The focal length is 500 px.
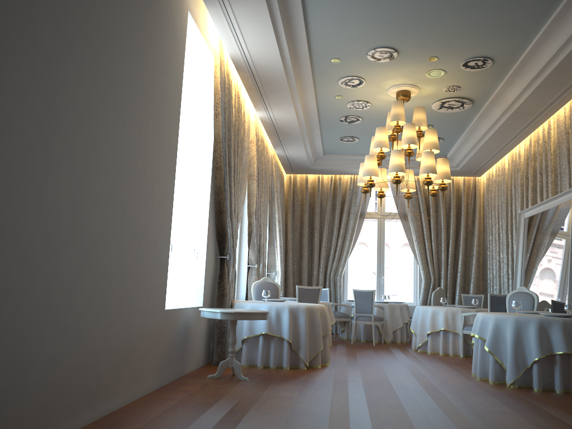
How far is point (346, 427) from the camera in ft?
12.4

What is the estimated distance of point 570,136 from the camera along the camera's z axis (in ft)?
25.3

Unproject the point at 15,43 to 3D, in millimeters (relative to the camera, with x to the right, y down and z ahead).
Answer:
(-1463, -923, 2678)

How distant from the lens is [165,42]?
4.85 m

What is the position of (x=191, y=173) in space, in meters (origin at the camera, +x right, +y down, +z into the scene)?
(-1.28, -0.55, 6.67)

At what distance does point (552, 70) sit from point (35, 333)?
677 cm

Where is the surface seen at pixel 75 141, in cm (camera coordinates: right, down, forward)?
(-140, -49, 330)

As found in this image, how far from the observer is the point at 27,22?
109 inches

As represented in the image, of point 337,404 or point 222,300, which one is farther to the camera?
point 222,300

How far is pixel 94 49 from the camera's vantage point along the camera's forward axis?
3507mm

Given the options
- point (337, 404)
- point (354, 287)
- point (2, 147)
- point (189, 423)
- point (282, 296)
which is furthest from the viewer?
point (354, 287)

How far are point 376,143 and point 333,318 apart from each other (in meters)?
3.71

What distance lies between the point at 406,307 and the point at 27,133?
31.3 ft

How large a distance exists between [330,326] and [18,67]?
556cm

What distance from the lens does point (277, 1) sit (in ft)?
17.7

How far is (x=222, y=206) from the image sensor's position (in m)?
6.78

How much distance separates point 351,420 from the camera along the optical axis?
13.1ft

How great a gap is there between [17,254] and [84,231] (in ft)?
2.33

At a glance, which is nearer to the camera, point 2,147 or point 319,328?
point 2,147

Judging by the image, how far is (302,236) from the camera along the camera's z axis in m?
12.7

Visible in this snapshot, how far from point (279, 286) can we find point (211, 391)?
372cm

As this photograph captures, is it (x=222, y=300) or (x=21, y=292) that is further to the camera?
(x=222, y=300)

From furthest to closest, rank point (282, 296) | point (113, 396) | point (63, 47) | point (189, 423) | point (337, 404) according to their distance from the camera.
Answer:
point (282, 296), point (337, 404), point (113, 396), point (189, 423), point (63, 47)
